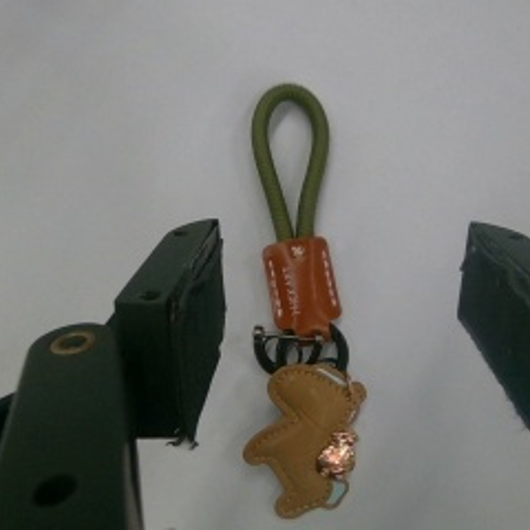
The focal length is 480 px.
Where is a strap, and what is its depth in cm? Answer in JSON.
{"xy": [285, 93], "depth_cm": 19.9}
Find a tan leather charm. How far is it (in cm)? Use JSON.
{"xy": [305, 442], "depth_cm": 17.0}
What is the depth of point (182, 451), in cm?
17.9
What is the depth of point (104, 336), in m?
0.075
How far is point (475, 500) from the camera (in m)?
0.186
